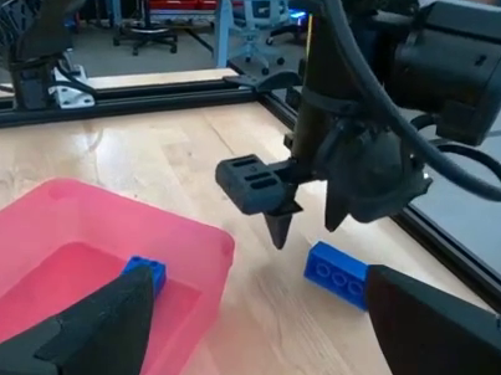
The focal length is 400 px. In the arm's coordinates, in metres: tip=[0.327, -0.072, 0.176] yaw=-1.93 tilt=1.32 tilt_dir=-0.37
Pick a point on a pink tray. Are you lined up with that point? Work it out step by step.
Pink tray: pixel (40, 255)
Going straight down, the gripper lands: below the image
Gap right in the image ≈ -0.167 m
Gap up in the image ≈ 0.195 m
Image right, in the arm's axes = (cos(yaw), sin(yaw)) = (cos(-1.93), sin(-1.93)) = (-0.352, -0.936)
Image up, in the arm's axes = (-sin(yaw), cos(yaw)) = (0.936, -0.352)
Move = gap right × image right + gap up × image up = -0.167 × (-0.352, -0.936) + 0.195 × (0.936, -0.352) = (0.241, 0.088) m
Target = tip + move = (0.327, -0.072) + (0.241, 0.088) = (0.568, 0.016) m
Distance to move = √(0.241² + 0.088²) = 0.257 m
Lined up (within 0.02 m)? 0.257 ≥ 0.02, so no
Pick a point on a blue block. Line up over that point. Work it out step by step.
Blue block: pixel (336, 271)
Going straight down, the gripper lands: below the image
Gap right in the image ≈ 0.094 m
Gap up in the image ≈ 0.175 m
Image right, in the arm's axes = (cos(yaw), sin(yaw)) = (cos(-1.93), sin(-1.93)) = (-0.352, -0.936)
Image up, in the arm's axes = (-sin(yaw), cos(yaw)) = (0.936, -0.352)
Move = gap right × image right + gap up × image up = 0.094 × (-0.352, -0.936) + 0.175 × (0.936, -0.352) = (0.131, -0.150) m
Target = tip + move = (0.327, -0.072) + (0.131, -0.150) = (0.458, -0.222) m
Distance to move = √(0.131² + (-0.150)²) = 0.199 m
Lined up to begin with (within 0.02 m)? 0.199 ≥ 0.02, so no
